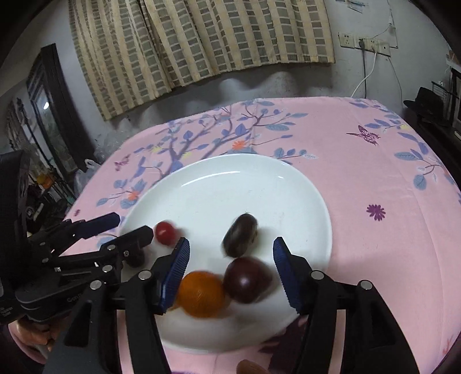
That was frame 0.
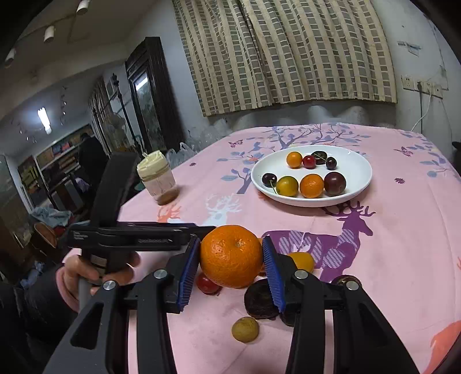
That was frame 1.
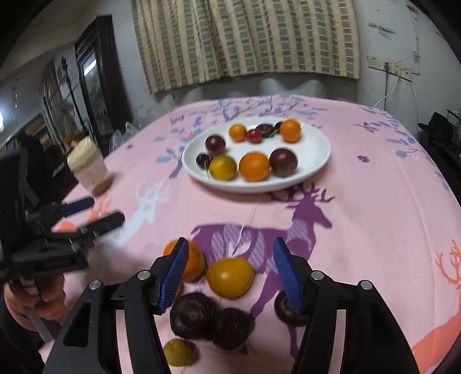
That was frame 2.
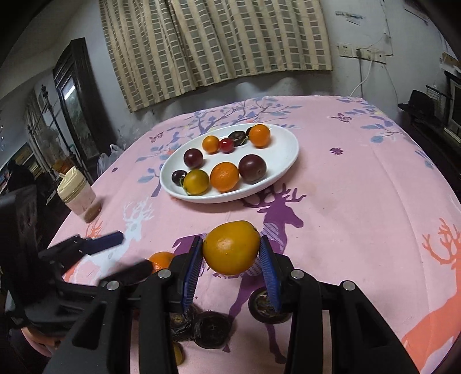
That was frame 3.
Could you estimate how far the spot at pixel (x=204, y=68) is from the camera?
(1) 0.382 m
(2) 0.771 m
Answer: 2
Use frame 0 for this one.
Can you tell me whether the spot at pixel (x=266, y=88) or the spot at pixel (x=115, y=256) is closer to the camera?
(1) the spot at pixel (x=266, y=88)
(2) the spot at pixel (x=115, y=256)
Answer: 2
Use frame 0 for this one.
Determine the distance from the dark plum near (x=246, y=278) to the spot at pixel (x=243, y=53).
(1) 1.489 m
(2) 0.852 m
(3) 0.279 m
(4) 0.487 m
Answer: 2
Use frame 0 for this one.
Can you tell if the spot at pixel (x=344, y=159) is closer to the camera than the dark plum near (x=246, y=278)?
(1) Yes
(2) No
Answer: 2
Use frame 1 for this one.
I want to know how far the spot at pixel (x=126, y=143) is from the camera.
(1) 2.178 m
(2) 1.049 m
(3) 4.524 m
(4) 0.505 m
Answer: 1
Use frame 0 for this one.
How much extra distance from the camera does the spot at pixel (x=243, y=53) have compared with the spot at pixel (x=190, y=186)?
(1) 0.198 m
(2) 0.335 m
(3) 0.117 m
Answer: 2
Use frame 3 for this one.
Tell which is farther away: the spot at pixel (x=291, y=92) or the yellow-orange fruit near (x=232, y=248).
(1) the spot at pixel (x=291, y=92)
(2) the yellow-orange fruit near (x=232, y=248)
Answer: 1
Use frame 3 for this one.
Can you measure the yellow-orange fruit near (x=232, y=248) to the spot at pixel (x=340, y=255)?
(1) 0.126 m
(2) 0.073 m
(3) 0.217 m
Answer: 1
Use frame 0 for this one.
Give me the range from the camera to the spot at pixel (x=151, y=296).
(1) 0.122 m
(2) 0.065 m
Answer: 2
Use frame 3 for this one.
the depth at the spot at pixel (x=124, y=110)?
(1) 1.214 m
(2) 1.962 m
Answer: 1
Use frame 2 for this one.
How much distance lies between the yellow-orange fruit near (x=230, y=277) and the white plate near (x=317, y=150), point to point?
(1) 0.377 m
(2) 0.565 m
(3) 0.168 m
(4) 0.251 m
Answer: 4
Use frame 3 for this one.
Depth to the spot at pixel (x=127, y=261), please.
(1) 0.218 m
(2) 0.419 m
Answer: 1
